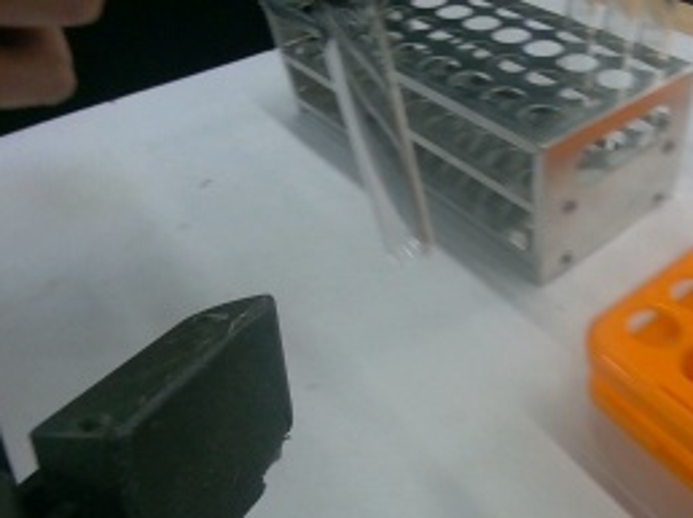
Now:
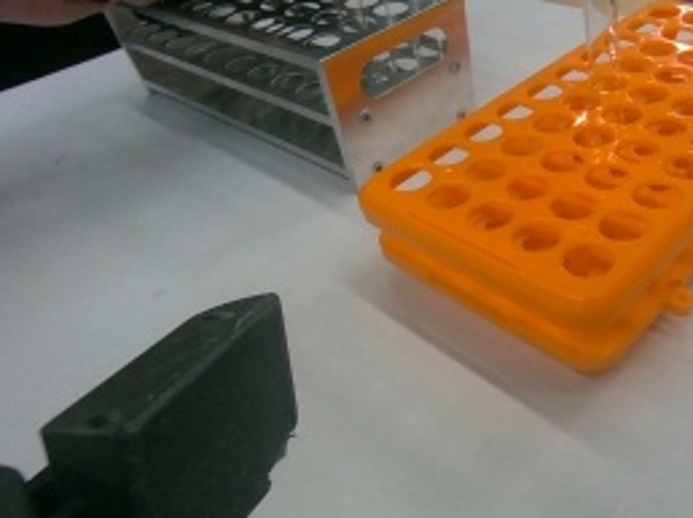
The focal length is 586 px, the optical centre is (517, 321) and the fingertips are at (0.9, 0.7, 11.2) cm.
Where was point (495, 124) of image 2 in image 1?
out of view
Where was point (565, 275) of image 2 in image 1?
out of view
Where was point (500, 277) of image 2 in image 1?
out of view
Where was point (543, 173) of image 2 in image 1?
out of view
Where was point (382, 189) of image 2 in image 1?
[614, 331]
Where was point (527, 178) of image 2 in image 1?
out of view
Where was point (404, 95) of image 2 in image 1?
[611, 180]
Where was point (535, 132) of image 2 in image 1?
out of view
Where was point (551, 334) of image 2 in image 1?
out of view
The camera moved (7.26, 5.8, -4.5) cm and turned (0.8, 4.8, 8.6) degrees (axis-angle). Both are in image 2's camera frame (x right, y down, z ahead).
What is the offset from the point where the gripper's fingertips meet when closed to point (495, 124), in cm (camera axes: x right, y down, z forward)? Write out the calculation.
Same point in image 1: out of view, so can't triangulate
Depth by eye ≈ 26.8 cm
Right of the camera = (x − centre x) × depth ÷ focal length = (495 − 517) × 26.8 ÷ 586 = -1.0 cm
Down from the camera = (y − centre y) × depth ÷ focal length = (124 − 321) × 26.8 ÷ 586 = -9.0 cm
Offset = (right, down, depth) − fingertips = (-1.0, -9.0, 26.8) − (0.9, 0.7, 11.2) = (-1.9, -9.7, 15.6) cm
Would closing now pinch that exact spot? no
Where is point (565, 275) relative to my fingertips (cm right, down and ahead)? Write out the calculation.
Same point in image 1: out of view, so can't triangulate
Depth by eye ≈ 19.5 cm
Right of the camera = (x − centre x) × depth ÷ focal length = (565 − 517) × 19.5 ÷ 586 = 1.6 cm
Down from the camera = (y − centre y) × depth ÷ focal length = (275 − 321) × 19.5 ÷ 586 = -1.5 cm
Offset = (right, down, depth) − fingertips = (1.6, -1.5, 19.5) − (0.9, 0.7, 11.2) = (0.7, -2.2, 8.3) cm
Would closing now pinch that exact spot? no
